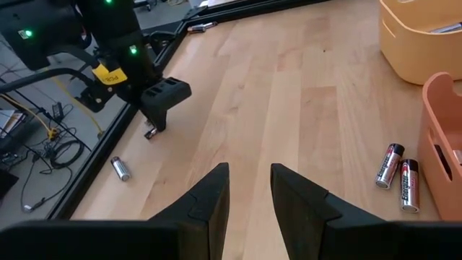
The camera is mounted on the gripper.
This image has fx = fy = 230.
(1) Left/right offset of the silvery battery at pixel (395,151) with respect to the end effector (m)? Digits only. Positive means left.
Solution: -0.153
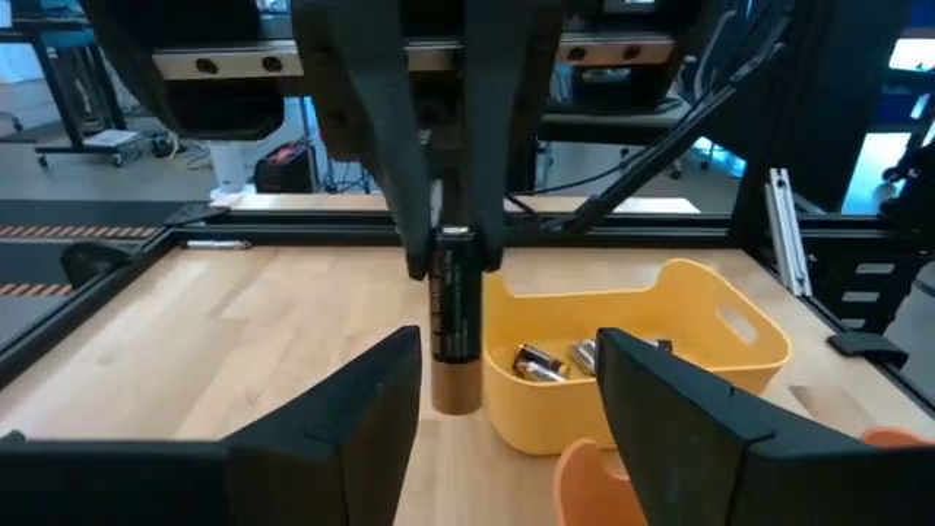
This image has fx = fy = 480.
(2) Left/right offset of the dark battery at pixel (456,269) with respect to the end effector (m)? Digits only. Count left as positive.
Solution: +0.014
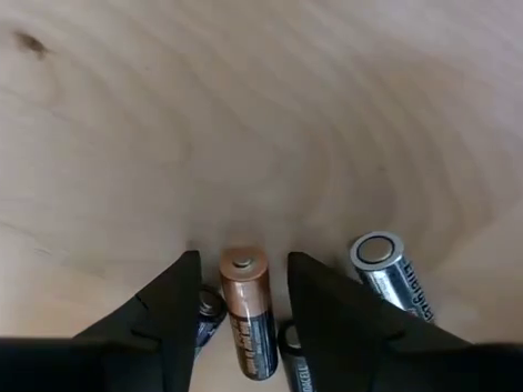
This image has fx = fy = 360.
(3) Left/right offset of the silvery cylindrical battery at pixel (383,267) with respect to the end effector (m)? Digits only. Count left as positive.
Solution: -0.034
